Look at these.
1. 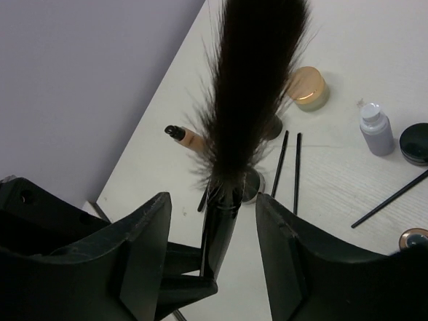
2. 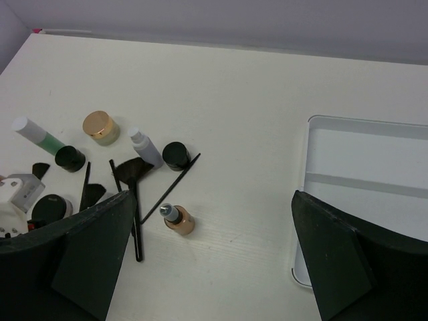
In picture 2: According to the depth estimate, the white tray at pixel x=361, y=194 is 406 millimetres from the camera.
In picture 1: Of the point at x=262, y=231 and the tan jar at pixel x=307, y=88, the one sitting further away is the tan jar at pixel x=307, y=88.
